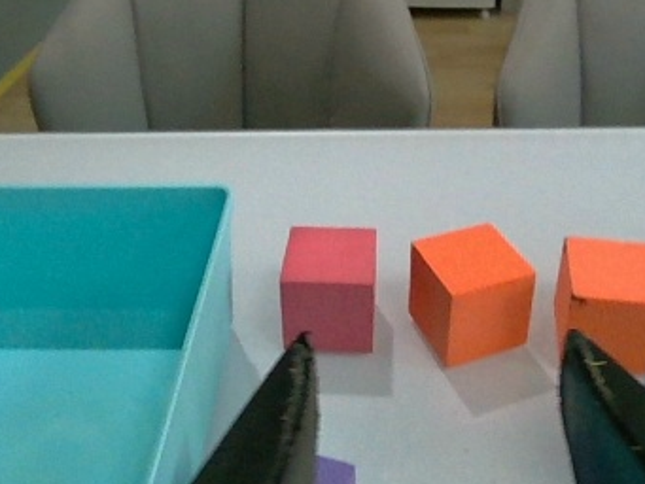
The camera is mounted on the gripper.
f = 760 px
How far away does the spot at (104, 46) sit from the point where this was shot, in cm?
91.8 cm
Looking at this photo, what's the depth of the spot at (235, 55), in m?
0.965 m
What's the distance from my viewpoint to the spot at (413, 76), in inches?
33.1 in
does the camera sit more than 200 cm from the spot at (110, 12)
No
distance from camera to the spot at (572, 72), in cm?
91.4 cm
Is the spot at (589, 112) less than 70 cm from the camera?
No
